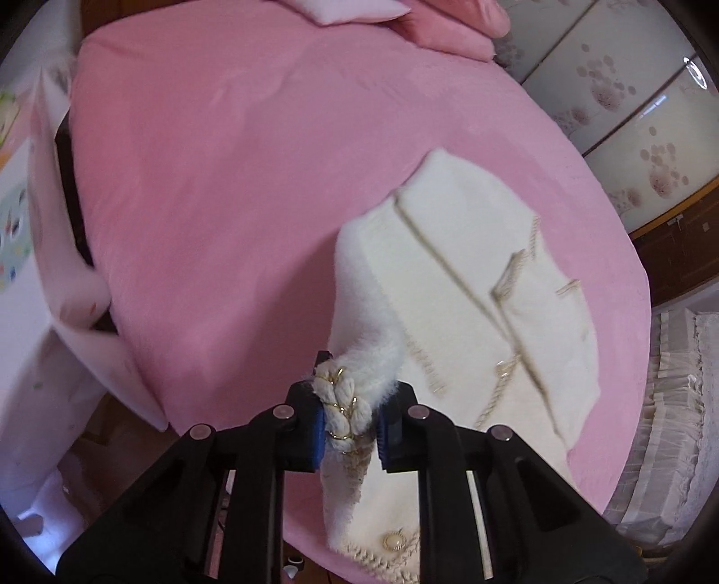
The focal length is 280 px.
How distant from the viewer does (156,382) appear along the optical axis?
0.759ft

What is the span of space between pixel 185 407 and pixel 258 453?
0.767ft

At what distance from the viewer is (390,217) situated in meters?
0.359

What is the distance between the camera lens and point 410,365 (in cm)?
30.6

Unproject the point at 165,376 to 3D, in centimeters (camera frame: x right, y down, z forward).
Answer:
(-20.3, 9.2, 23.4)

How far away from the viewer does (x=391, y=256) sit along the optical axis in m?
0.342

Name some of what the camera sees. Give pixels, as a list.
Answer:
- pink plush bedspread (234, 189)

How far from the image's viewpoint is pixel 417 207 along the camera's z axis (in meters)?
0.377

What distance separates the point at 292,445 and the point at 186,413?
0.762 feet

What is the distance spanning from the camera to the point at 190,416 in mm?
228

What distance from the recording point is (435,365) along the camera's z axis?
12.41 inches

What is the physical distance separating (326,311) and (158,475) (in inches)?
9.90

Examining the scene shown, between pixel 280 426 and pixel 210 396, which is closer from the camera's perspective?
pixel 280 426

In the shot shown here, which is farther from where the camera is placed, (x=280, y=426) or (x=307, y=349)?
(x=307, y=349)

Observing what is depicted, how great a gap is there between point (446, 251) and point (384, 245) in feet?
0.307

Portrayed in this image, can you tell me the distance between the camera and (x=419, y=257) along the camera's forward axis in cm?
35.5

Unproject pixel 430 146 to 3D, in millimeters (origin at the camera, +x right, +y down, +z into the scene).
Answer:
(139, -266, 455)

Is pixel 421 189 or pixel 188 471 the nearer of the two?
pixel 188 471
